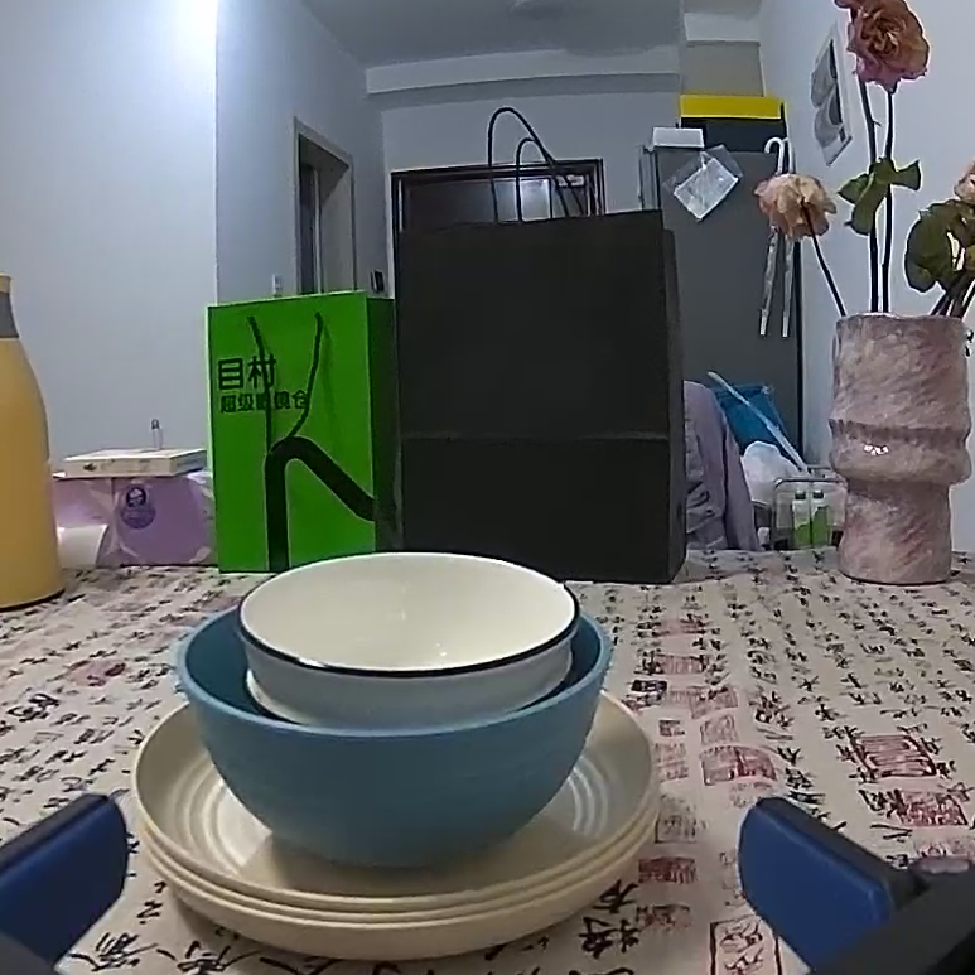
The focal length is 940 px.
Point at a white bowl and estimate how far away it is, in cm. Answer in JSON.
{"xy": [401, 638], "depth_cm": 37.0}
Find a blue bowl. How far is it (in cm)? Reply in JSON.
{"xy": [401, 797], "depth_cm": 27.7}
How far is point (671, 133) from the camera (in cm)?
320.1
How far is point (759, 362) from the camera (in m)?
3.222
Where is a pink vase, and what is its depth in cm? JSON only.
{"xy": [898, 370], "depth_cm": 78.7}
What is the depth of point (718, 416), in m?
1.608
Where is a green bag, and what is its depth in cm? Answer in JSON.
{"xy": [303, 376], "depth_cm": 93.1}
